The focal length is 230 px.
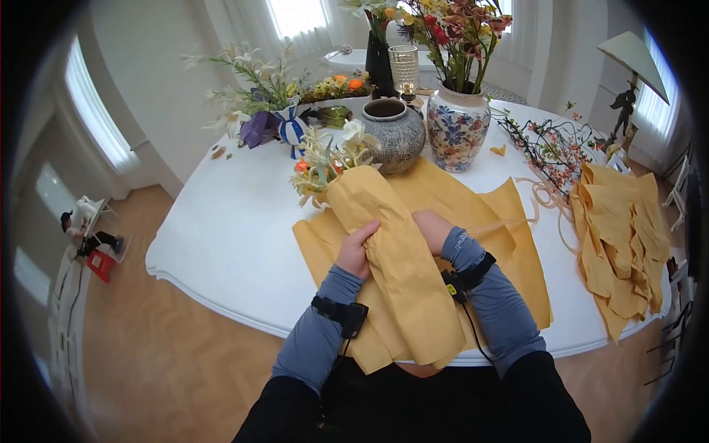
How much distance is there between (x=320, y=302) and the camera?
1.327 ft

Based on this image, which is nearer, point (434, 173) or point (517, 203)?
point (517, 203)

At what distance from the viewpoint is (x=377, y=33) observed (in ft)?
2.158

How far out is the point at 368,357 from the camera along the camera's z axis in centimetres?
38.4

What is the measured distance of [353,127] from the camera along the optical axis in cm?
43.8

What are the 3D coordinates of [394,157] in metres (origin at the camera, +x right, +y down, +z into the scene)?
(0.092, -0.165, 0.540)

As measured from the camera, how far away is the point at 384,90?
2.820 ft

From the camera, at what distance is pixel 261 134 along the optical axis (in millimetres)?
855

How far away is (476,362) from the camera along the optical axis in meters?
0.351

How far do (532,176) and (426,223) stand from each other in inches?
21.41

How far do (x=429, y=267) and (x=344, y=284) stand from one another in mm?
158

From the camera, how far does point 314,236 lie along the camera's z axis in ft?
1.776

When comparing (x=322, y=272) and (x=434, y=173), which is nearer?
(x=322, y=272)

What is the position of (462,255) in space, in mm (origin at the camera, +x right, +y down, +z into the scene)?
(172, 50, 342)

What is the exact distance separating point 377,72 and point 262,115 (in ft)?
1.724

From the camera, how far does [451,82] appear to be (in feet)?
1.566

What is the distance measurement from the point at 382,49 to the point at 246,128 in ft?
2.279

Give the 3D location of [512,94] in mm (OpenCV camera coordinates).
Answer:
(2348, -1971, 2417)

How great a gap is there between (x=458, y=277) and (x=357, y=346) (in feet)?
0.755

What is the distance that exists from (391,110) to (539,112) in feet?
3.992
